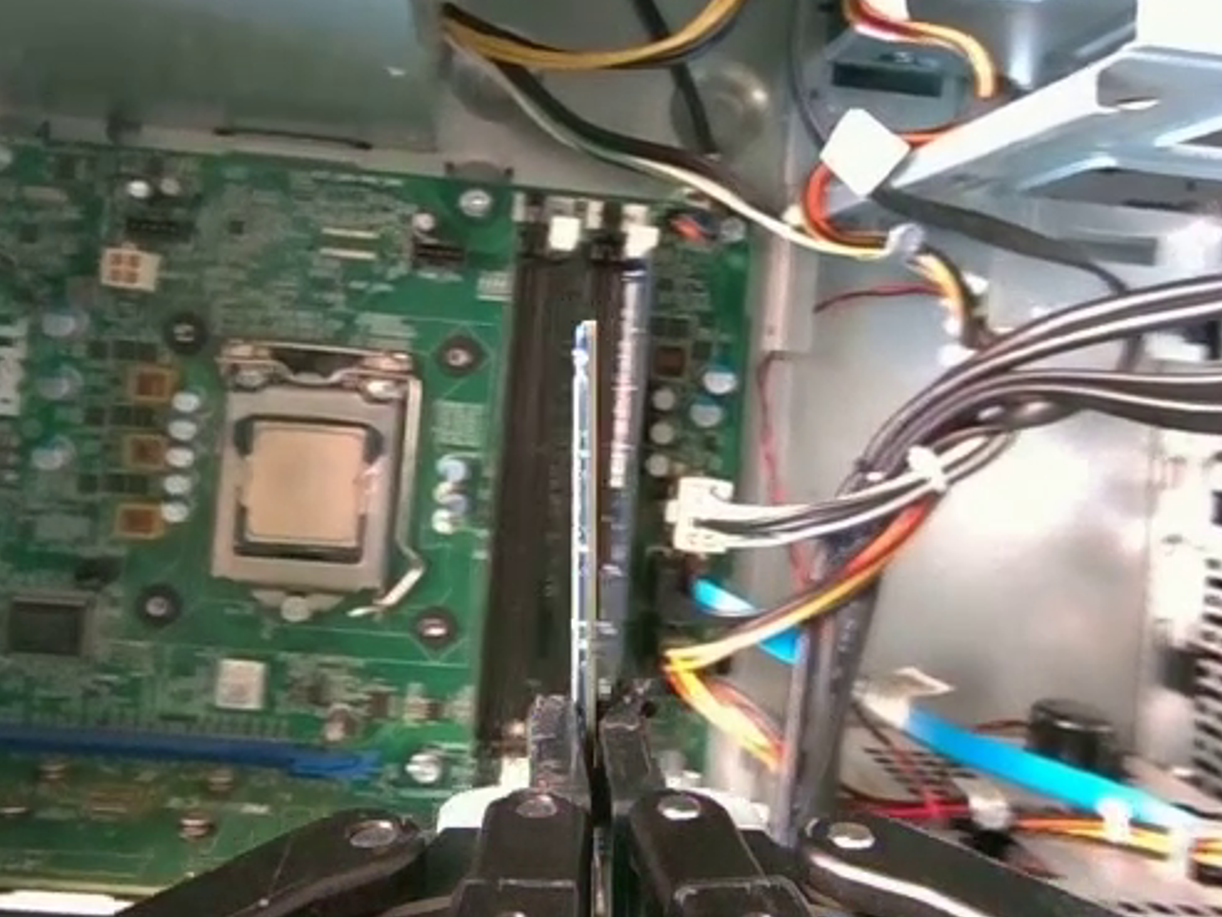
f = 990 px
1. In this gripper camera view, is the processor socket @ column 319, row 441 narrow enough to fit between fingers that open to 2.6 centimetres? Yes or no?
No
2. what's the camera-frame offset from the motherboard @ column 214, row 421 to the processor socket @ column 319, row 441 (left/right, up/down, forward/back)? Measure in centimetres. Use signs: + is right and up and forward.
2.9, -0.5, -0.2
